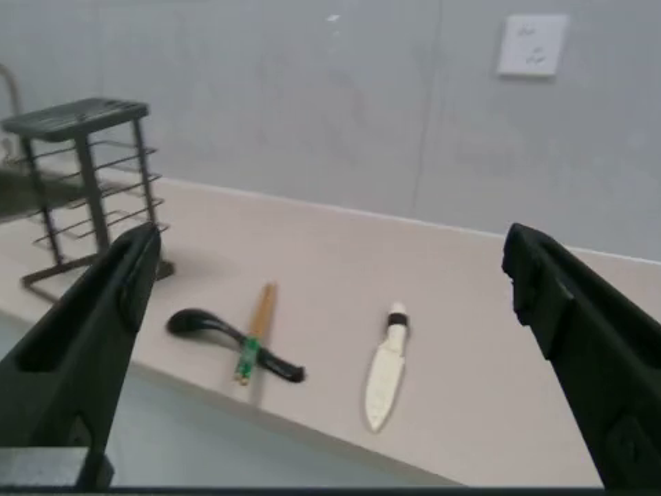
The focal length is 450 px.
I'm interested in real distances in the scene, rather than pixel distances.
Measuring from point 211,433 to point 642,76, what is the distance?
2.481ft

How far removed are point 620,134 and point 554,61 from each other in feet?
0.506

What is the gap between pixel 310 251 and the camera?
2.230 feet

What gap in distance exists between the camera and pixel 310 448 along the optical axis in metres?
0.363

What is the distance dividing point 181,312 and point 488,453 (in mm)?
305

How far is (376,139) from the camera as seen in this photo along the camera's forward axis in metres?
0.871

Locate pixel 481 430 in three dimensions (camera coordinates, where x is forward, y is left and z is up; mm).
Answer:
(367, -122, -148)

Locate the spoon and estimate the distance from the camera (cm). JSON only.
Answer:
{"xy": [229, 335], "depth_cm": 42.2}

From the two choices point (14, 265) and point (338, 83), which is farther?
point (338, 83)

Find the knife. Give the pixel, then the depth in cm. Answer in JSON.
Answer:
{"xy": [387, 369], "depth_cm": 42.1}

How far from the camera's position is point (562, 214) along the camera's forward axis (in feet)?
2.606

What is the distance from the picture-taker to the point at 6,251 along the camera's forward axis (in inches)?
24.51

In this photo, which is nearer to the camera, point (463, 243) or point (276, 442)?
point (276, 442)

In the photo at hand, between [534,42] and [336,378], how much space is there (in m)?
0.613

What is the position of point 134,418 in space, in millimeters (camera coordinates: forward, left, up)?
(482, 216, -189)

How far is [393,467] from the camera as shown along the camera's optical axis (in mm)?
333

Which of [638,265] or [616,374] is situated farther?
[638,265]

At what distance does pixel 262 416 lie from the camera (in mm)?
363

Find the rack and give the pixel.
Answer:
(86, 193)

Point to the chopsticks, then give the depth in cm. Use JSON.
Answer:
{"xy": [256, 331], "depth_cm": 43.0}

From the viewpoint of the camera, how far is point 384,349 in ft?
1.462
